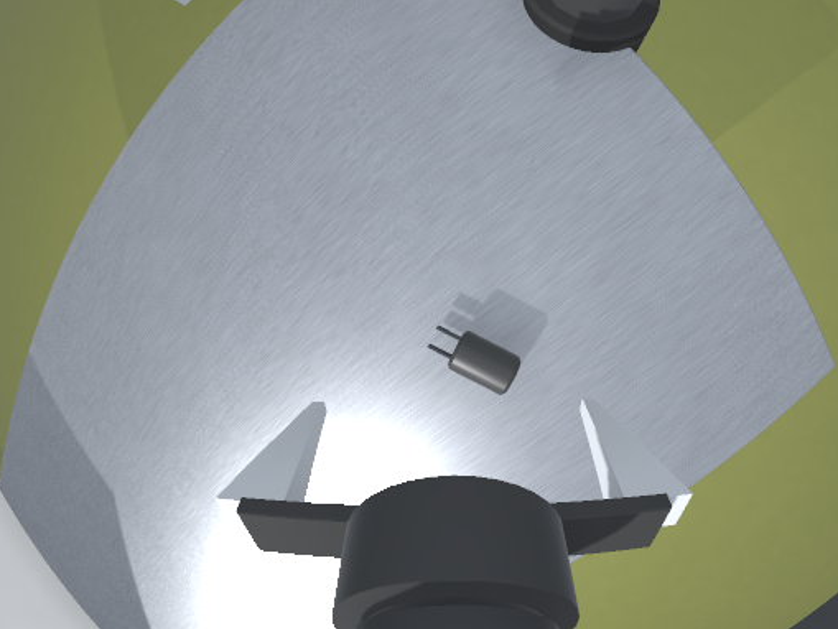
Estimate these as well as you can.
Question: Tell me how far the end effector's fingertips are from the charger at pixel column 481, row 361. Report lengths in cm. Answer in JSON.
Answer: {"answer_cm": 9.4}

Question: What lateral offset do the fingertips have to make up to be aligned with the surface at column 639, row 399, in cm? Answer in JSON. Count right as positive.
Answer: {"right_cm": 12.3}

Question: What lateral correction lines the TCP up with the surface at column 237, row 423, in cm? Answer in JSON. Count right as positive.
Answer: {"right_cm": -17.4}

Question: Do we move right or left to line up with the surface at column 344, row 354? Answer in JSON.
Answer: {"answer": "left"}

